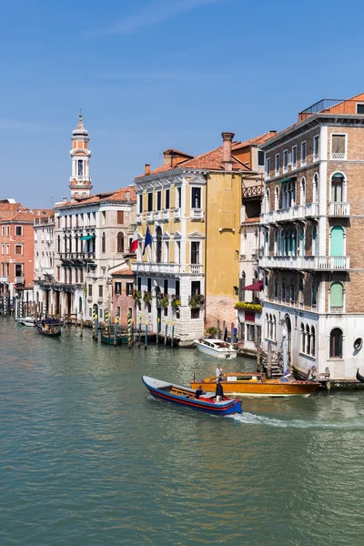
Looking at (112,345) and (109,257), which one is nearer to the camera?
(112,345)

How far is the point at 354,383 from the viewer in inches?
1180

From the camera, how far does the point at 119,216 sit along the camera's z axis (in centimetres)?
5834

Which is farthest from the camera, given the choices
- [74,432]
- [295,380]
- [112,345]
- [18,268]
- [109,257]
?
[18,268]

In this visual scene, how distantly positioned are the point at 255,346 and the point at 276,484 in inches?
827

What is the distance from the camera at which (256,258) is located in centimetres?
4350

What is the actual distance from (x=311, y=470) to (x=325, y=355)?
31.3ft

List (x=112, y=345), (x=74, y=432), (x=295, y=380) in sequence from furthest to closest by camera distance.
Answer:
(x=112, y=345) > (x=295, y=380) > (x=74, y=432)

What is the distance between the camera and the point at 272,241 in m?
36.8

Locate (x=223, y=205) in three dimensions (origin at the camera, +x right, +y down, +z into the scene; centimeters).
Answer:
(245, -401, 4534)

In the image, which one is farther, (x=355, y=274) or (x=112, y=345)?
(x=112, y=345)

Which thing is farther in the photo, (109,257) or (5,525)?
(109,257)

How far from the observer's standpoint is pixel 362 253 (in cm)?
2981

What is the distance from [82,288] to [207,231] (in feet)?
60.1

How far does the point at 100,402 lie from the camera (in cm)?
2908

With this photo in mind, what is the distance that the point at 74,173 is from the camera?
75.1 m

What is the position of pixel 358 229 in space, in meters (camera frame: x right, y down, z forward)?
(6.87, -1.68, 29.75)

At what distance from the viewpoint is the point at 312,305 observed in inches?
1217

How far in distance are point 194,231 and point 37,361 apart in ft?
39.5

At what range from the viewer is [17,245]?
77.2 meters

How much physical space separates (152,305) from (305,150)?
2033 cm

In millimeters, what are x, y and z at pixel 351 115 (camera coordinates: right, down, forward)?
(6463, -6013, 29172)

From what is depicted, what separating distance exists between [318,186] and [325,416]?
9.17 m
